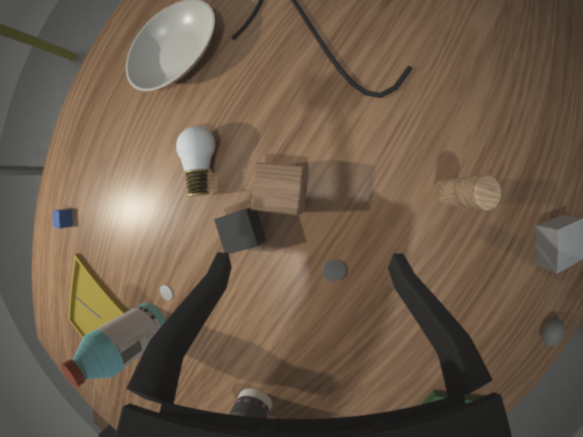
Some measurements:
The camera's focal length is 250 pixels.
Distance-wise, which is closer to the fingertips: the cube located at [279, 188] or the coin located at [166, 292]? Tell me briefly. Closest is the cube.
For alignment with the block located at [240, 231], what lateral step should the arm take? Tell me briefly. Maybe 2.4in to the left.
left or right of the jaws: the bottle located at [252, 404]
Tell me briefly. Left, no doubt.
I need the approach-axis distance from the fingertips to the coin located at [334, 270]. Tell me briefly. That'd be 2.9in.
What's the left-right separation from the fingertips to the bottle located at [113, 345]? Tell me briefly. About 8.2in to the left.
